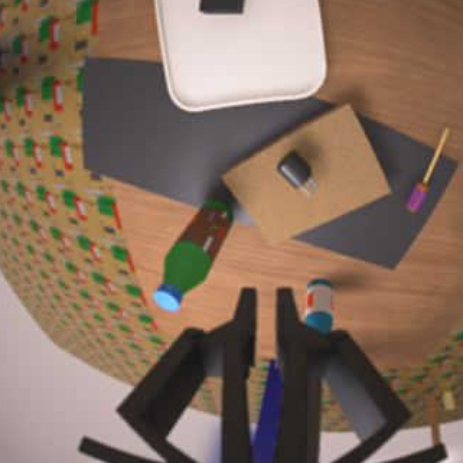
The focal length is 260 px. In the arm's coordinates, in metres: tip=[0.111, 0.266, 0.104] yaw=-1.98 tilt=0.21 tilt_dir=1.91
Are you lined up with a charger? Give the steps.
Charger: at (296, 170)
Spot straight below the gripper: (293, 169)
Error right in the picture ≈ 0.003 m
Error up in the picture ≈ -0.002 m
Picture right, in the arm's axes = (cos(yaw), sin(yaw)) = (cos(-1.98), sin(-1.98)) = (-0.398, -0.917)
Picture up, in the arm's axes = (-sin(yaw), cos(yaw)) = (0.917, -0.398)
Move = error right × picture right + error up × picture up = 0.003 × (-0.398, -0.917) + (-0.002) × (0.917, -0.398) = (-0.003, -0.002) m
New position = tip + move = (0.111, 0.266) + (-0.003, -0.002) = (0.108, 0.264) m
Distance to move = √((-0.003)² + (-0.002)²) = 0.004 m
Lined up (within 0.02 m)? 0.004 < 0.02, so yes
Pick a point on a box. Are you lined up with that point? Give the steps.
Box: at (332, 170)
Spot straight below the gripper: (293, 169)
Error right in the picture ≈ 0.045 m
Error up in the picture ≈ -0.012 m
Picture right, in the arm's axes = (cos(yaw), sin(yaw)) = (cos(-1.98), sin(-1.98)) = (-0.398, -0.917)
Picture up, in the arm's axes = (-sin(yaw), cos(yaw)) = (0.917, -0.398)
Move = error right × picture right + error up × picture up = 0.045 × (-0.398, -0.917) + (-0.012) × (0.917, -0.398) = (-0.029, -0.036) m
New position = tip + move = (0.111, 0.266) + (-0.029, -0.036) = (0.082, 0.230) m
Distance to move = √((-0.029)² + (-0.036)²) = 0.046 m
Lined up (within 0.02 m)? 0.046 ≥ 0.02, so no
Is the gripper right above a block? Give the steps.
Block: at (222, 0)
Spot straight below the gripper: (293, 169)
Error right in the picture ≈ -0.084 m
Error up in the picture ≈ 0.192 m
Picture right, in the arm's axes = (cos(yaw), sin(yaw)) = (cos(-1.98), sin(-1.98)) = (-0.398, -0.917)
Picture up, in the arm's axes = (-sin(yaw), cos(yaw)) = (0.917, -0.398)
Move = error right × picture right + error up × picture up = -0.084 × (-0.398, -0.917) + 0.192 × (0.917, -0.398) = (0.209, 0.001) m
New position = tip + move = (0.111, 0.266) + (0.209, 0.001) = (0.320, 0.267) m
Distance to move = √(0.209² + 0.001²) = 0.209 m
Lined up (within 0.02 m)? 0.209 ≥ 0.02, so no
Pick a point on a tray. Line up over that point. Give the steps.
Tray: at (250, 41)
Spot straight below the gripper: (293, 169)
Error right in the picture ≈ -0.058 m
Error up in the picture ≈ 0.142 m
Picture right, in the arm's axes = (cos(yaw), sin(yaw)) = (cos(-1.98), sin(-1.98)) = (-0.398, -0.917)
Picture up, in the arm's axes = (-sin(yaw), cos(yaw)) = (0.917, -0.398)
Move = error right × picture right + error up × picture up = -0.058 × (-0.398, -0.917) + 0.142 × (0.917, -0.398) = (0.153, -0.003) m
New position = tip + move = (0.111, 0.266) + (0.153, -0.003) = (0.264, 0.263) m
Distance to move = √(0.153² + (-0.003)²) = 0.153 m
Lined up before moving (within 0.02 m)? 0.153 ≥ 0.02, so no
